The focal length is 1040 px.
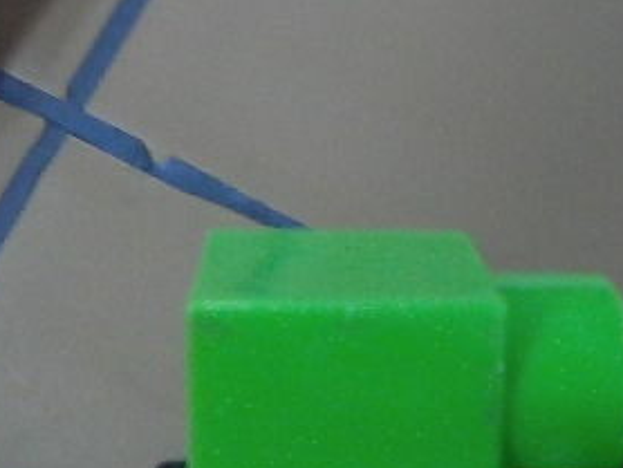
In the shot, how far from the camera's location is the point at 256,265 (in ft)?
0.449

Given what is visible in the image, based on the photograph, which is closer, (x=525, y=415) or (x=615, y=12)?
(x=525, y=415)

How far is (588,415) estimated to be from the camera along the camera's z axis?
13.4 centimetres

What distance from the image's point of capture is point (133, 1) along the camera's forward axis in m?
0.387

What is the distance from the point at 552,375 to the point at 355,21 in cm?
26.8

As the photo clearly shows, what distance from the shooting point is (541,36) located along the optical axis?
0.380 metres

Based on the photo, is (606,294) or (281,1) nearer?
(606,294)

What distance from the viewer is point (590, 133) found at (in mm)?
374

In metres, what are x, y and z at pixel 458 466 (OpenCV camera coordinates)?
(0.018, 0.028, 0.127)

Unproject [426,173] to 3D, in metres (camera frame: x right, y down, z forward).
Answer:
(0.041, -0.022, 0.373)

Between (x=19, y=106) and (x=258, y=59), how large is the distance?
8.9 cm

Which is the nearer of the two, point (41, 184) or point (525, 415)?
point (525, 415)

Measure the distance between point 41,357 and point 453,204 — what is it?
15.3cm

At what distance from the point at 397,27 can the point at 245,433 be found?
0.278 m

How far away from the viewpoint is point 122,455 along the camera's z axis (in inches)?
14.12

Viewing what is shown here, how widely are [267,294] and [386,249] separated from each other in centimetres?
2.5

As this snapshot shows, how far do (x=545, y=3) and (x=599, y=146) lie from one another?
0.190ft

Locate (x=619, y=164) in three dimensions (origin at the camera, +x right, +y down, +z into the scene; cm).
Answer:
(11.1, -2.5, 37.2)

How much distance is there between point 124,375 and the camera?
14.30 inches

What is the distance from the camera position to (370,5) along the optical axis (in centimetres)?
38.4

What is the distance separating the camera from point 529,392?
5.23 inches
